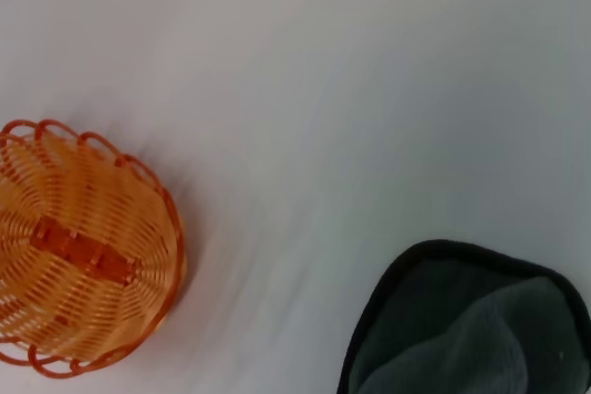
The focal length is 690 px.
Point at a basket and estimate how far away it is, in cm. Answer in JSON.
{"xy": [86, 250], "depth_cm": 37.0}
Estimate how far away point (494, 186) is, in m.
0.349
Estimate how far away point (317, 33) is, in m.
0.365
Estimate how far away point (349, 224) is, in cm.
35.9
